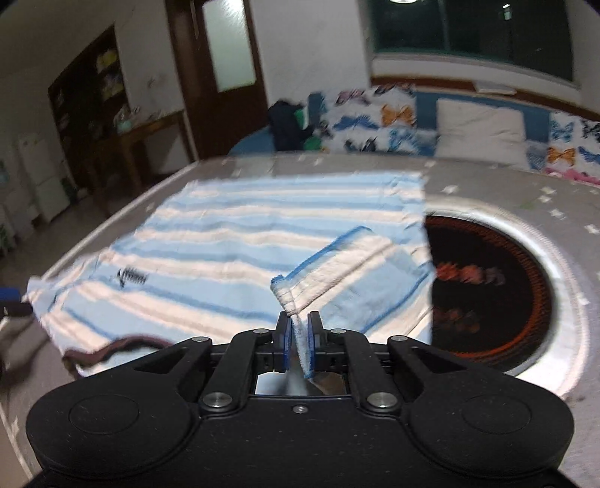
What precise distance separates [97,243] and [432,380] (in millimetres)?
538

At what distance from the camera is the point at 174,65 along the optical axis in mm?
2034

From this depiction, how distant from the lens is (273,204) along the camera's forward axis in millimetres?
382

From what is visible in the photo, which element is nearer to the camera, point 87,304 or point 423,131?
point 87,304

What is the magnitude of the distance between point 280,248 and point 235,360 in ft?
0.71

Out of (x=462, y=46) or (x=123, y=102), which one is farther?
(x=123, y=102)

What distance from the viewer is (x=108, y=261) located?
319 millimetres

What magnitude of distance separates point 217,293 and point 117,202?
3.42 meters

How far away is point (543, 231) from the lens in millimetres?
263

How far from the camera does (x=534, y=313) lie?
0.18 metres

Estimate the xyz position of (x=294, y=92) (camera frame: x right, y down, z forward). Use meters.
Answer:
(-0.050, -1.220, 1.931)

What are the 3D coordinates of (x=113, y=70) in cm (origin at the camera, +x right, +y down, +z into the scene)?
(-227.3, -216.8, 229.5)

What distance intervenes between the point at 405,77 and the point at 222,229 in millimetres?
1984

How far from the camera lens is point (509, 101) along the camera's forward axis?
124.2cm

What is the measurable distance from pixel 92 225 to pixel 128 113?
49.91 inches

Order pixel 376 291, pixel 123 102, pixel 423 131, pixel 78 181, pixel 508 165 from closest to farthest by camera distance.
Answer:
pixel 376 291 → pixel 508 165 → pixel 423 131 → pixel 123 102 → pixel 78 181

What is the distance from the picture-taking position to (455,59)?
168.4cm

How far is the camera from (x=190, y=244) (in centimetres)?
32.6

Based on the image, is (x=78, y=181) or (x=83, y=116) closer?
(x=83, y=116)

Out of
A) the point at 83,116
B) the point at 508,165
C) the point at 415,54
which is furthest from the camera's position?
the point at 83,116

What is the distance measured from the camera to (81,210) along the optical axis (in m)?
3.00

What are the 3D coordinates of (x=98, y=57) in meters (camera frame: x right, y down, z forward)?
(-2.495, -2.375, 2.143)

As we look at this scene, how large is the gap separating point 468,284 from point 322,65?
80.36 inches
